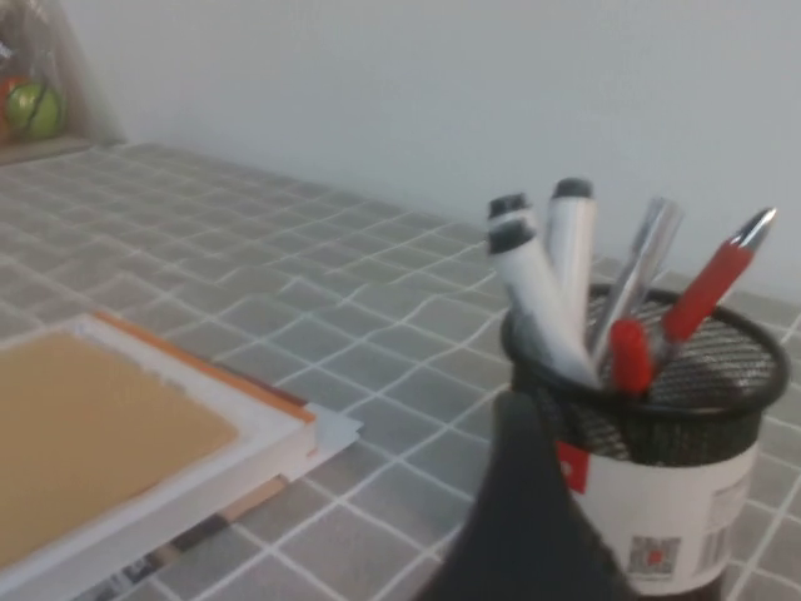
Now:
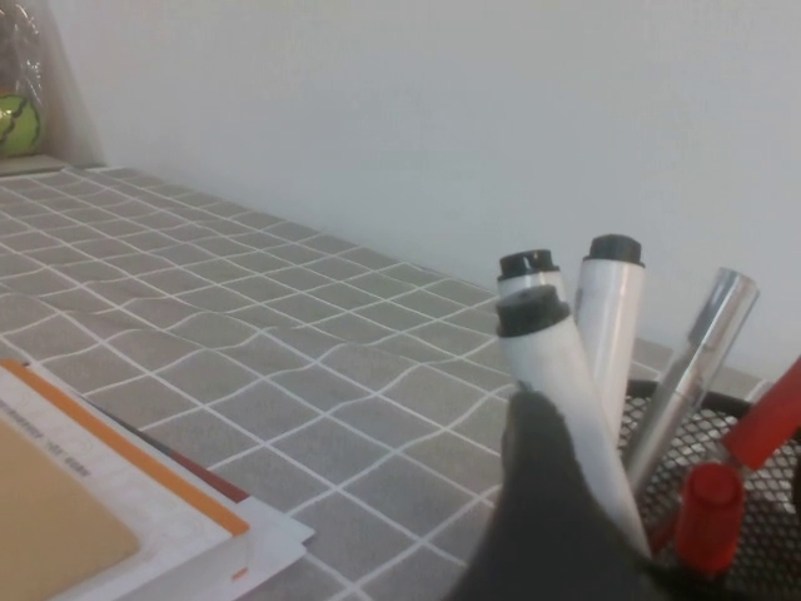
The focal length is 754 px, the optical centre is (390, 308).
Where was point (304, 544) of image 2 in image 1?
[357, 431]
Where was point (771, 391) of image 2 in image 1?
[693, 283]
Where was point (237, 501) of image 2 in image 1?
[301, 405]
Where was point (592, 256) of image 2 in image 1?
[557, 195]
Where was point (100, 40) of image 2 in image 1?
[113, 22]
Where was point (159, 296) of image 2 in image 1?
[204, 255]
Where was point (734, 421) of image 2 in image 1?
[670, 307]
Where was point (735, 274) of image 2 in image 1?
[664, 201]
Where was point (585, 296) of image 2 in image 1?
[553, 225]
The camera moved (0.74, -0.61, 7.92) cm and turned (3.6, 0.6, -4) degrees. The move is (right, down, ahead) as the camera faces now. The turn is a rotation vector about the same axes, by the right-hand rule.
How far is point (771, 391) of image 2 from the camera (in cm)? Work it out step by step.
In image 1: (693, 283)
Lens distortion: small
With the camera's turn undone = (693, 283) rotated by (-3.6, -0.6, 4) degrees = (683, 351)
Disparity in x = 683 - 771 = -88 px
Pixels from centre = 683 - 390 = 293 px
Depth = (focal length * move right - pixels from centre * move ahead) / disparity = (754 * 0.74 - 293 * 7.92) / (-88) = (557.96 - 2320.56) / (-88) = -1762.6 / (-88) = 20.0 cm
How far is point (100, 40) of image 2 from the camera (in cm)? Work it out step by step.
In image 1: (113, 22)
Lens distortion: small
With the camera's turn undone = (113, 22) rotated by (-3.6, -0.6, 4) degrees = (129, 56)
Disparity in x = 129 - 100 = 29 px
Pixels from centre = 129 - 390 = -261 px
Depth = (focal length * move right - pixels from centre * move ahead) / disparity = (754 * 0.74 - (-261) * 7.92) / 29 = (557.96 - (-2067.12)) / 29 = 2625.08 / 29 = 90.5 cm
